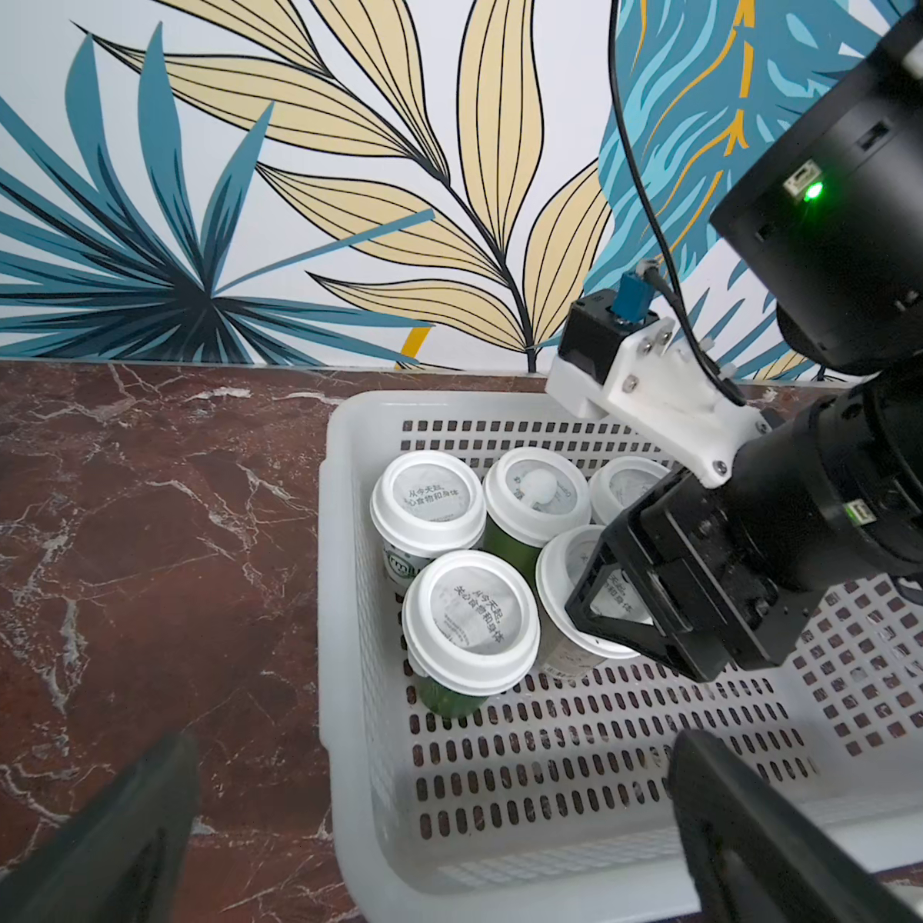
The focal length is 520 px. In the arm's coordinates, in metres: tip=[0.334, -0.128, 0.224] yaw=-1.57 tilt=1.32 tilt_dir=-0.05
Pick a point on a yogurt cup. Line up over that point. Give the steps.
Yogurt cup: pixel (471, 620)
Going straight down, the gripper lands at: (364, 893)
Error right in the image ~ 0.047 m
Error up in the image ~ 0.112 m
Image right, in the arm's axes = (cos(yaw), sin(yaw)) = (cos(-1.57), sin(-1.57)) = (0.001, -1.000)
Image up, in the arm's axes = (-sin(yaw), cos(yaw)) = (1.000, 0.001)
Move = error right * image right + error up * image up = 0.047 * (0.001, -1.000) + 0.112 * (1.000, 0.001) = (0.112, -0.047) m
New position = tip + move = (0.334, -0.128) + (0.112, -0.047) = (0.446, -0.175) m
Distance to move = sqrt(0.112**2 + (-0.047)**2) = 0.121 m
Lined up to begin with (within 0.02 m)? 0.121 >= 0.02, so no
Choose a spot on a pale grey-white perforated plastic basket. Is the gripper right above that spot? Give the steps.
Pale grey-white perforated plastic basket: pixel (502, 815)
Going straight down, the gripper lands at: (364, 893)
Error right in the image ~ 0.079 m
Error up in the image ~ 0.051 m
Image right, in the arm's axes = (cos(yaw), sin(yaw)) = (cos(-1.57), sin(-1.57)) = (0.001, -1.000)
Image up, in the arm's axes = (-sin(yaw), cos(yaw)) = (1.000, 0.001)
Move = error right * image right + error up * image up = 0.079 * (0.001, -1.000) + 0.051 * (1.000, 0.001) = (0.051, -0.079) m
New position = tip + move = (0.334, -0.128) + (0.051, -0.079) = (0.385, -0.207) m
Distance to move = sqrt(0.051**2 + (-0.079)**2) = 0.094 m
Lined up (within 0.02 m)? 0.094 >= 0.02, so no
